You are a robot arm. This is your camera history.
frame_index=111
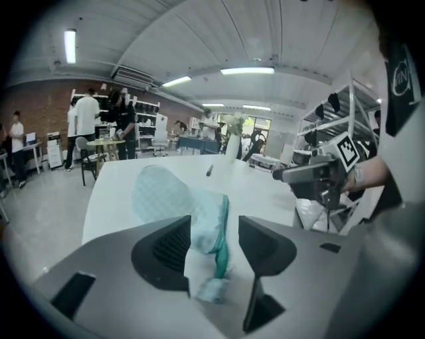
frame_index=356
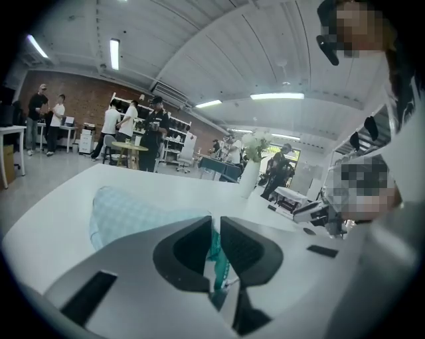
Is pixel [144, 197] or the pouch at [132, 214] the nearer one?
pouch at [132, 214]
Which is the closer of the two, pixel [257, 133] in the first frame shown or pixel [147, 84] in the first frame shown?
pixel [257, 133] in the first frame shown
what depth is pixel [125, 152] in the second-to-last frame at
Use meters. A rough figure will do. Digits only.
1.4
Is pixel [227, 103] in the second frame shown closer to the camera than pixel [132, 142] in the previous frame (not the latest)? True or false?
False.
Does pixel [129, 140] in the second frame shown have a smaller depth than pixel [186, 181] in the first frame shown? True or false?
False.
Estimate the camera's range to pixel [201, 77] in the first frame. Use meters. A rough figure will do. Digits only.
2.7
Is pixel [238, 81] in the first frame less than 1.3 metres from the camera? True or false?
False.
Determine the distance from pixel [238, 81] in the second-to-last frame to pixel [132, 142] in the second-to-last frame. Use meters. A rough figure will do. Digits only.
3.5
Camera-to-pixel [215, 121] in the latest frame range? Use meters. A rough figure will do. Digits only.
5.0
